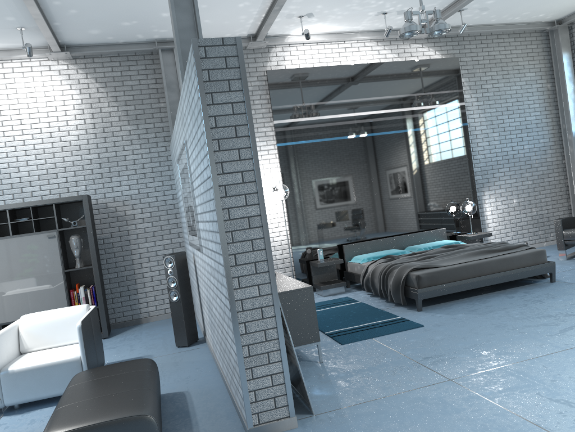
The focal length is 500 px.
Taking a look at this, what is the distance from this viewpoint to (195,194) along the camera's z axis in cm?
441

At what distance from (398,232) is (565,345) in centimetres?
431

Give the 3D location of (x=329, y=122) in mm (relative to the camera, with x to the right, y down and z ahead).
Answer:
(672, -1474, 7898)

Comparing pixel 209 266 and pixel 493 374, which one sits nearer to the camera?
pixel 493 374

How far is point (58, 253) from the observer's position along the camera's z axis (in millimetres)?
6438

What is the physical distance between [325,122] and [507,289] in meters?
3.64

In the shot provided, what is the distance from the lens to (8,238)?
629cm

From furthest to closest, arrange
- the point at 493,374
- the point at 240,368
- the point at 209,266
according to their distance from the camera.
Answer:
the point at 209,266 → the point at 493,374 → the point at 240,368

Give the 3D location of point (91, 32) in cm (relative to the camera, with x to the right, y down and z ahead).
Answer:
(-256, -239, 652)

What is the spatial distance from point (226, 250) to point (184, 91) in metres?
1.59

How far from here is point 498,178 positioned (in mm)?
8867

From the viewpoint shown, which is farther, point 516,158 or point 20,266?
point 516,158

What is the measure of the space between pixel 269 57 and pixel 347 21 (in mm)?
1306

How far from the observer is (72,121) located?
705cm

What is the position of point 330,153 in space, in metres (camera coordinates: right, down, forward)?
(0.68, -0.99, 7.89)

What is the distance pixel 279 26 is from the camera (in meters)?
7.25

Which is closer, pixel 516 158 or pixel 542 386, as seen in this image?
pixel 542 386

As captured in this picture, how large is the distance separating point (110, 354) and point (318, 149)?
4.20 m

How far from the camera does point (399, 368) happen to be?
3962mm

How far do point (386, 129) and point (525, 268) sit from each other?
3.22 m

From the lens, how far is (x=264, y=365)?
3.14m

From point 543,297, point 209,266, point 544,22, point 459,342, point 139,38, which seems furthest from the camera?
point 544,22

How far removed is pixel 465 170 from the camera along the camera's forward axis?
28.0 feet
